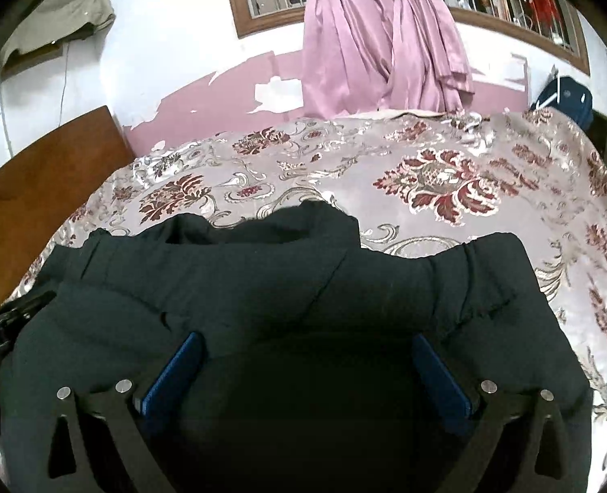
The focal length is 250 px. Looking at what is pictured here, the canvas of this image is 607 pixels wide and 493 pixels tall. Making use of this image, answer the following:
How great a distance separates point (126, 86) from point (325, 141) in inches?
49.72

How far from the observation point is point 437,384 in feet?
0.239

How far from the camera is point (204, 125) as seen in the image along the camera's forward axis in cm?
103.6

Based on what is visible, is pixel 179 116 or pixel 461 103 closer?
pixel 461 103

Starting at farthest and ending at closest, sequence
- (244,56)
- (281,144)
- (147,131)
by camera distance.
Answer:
(147,131), (244,56), (281,144)

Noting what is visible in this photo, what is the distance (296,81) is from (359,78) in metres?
0.261

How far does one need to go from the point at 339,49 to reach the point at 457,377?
998 mm

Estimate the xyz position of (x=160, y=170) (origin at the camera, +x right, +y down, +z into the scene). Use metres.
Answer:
(-0.534, -0.294, 0.792)

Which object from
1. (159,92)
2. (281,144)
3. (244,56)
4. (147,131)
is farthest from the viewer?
(147,131)

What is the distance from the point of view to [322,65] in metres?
0.762

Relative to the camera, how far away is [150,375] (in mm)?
68

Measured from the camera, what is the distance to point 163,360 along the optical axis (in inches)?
3.12

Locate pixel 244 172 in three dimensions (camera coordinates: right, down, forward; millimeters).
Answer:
(-97, -125, 393)

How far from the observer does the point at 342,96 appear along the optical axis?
81.8 cm

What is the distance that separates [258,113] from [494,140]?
916mm

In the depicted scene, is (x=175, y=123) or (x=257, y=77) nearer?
(x=257, y=77)

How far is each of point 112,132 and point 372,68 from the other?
134.0cm

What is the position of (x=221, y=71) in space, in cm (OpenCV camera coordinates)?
(-36.0, -78.4, 85.5)

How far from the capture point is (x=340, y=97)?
825 millimetres

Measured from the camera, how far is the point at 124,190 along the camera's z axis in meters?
0.826

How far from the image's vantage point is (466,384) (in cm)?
5.9

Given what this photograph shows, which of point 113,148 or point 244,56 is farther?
point 113,148

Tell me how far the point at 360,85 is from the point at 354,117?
0.449 feet
